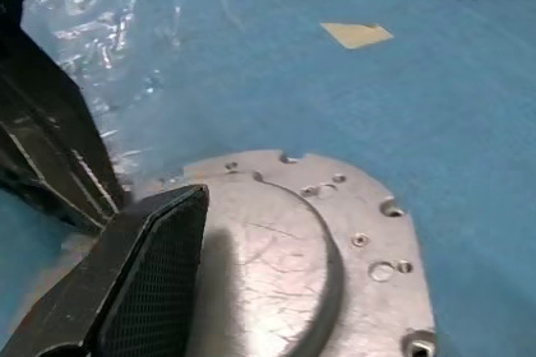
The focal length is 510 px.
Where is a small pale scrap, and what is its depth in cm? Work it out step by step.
Location: (354, 36)
Edges: (333, 35), (391, 38)
Size in pixels = √((391 − 333)² + (38 − 35)²) = 58 px
Physical size ≈ 3.1 cm
Distance from the camera = focal length × physical size ÷ size in pixels = 510 × 3.1 ÷ 58 = 27.3 cm
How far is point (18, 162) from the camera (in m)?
0.12
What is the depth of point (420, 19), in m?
0.28
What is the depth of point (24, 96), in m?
0.13
